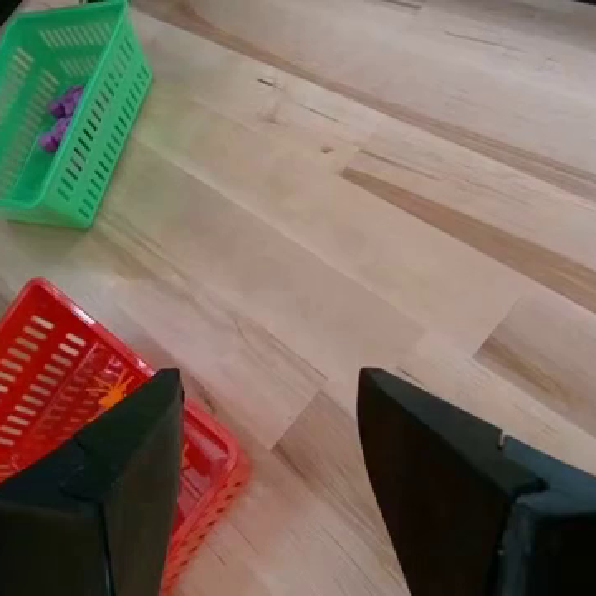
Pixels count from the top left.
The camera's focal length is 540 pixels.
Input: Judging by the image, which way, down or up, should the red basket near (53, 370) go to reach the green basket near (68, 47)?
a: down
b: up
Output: b
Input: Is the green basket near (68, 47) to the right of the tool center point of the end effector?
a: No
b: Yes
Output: a
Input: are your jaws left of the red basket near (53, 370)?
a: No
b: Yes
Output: a
